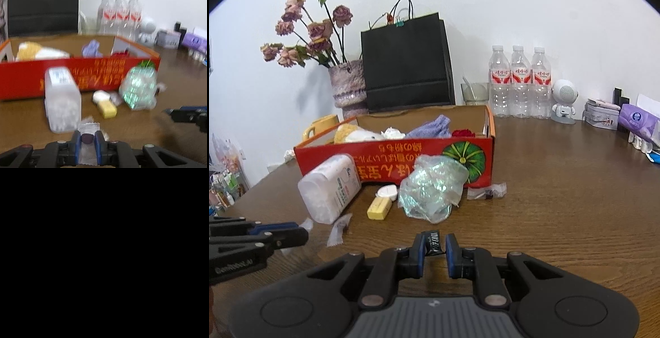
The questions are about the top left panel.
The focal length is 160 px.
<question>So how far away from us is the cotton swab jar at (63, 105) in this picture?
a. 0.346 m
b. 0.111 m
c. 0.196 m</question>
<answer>c</answer>
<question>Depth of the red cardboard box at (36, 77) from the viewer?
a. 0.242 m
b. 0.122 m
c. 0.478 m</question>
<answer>a</answer>
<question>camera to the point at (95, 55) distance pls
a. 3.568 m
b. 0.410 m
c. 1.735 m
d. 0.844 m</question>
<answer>b</answer>
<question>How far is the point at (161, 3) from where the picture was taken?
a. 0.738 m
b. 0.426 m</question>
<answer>a</answer>
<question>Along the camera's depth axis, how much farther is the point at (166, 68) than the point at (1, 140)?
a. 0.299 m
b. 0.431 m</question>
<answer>a</answer>
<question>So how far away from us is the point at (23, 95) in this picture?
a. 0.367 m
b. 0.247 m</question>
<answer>b</answer>
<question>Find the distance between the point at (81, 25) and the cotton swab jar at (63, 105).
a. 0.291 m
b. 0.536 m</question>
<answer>b</answer>
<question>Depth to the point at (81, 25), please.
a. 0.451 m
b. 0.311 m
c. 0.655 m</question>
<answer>c</answer>
